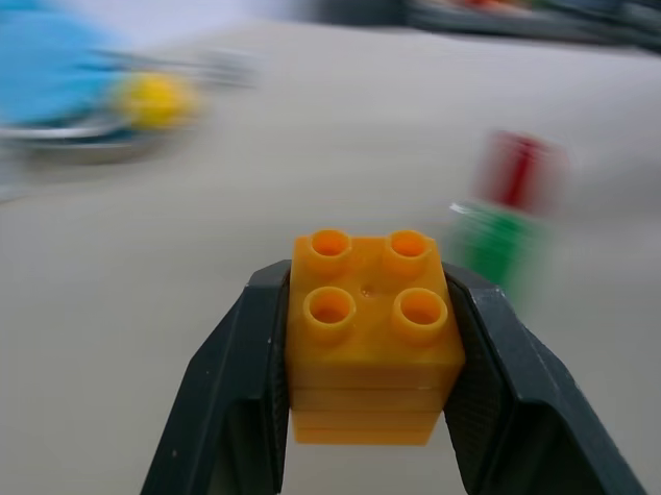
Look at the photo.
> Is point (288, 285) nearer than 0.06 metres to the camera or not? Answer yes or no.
No
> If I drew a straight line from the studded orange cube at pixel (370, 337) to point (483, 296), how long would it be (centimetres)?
2.2 centimetres
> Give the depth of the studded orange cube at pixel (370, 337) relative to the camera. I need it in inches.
2.9 inches
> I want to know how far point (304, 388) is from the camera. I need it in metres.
0.075 metres
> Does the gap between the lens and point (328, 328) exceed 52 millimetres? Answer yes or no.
Yes
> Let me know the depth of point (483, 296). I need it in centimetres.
7.5 centimetres
